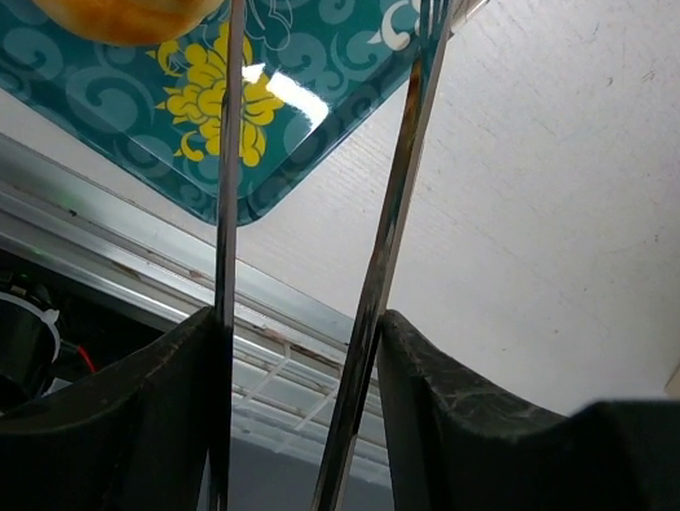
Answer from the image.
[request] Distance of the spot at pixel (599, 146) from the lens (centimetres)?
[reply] ~27.5 centimeters.
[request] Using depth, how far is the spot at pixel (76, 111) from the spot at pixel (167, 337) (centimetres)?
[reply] ~14.8 centimeters.
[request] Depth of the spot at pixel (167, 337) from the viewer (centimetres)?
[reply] ~11.5 centimeters.
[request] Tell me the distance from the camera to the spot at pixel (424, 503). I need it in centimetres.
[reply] ~7.9 centimeters.
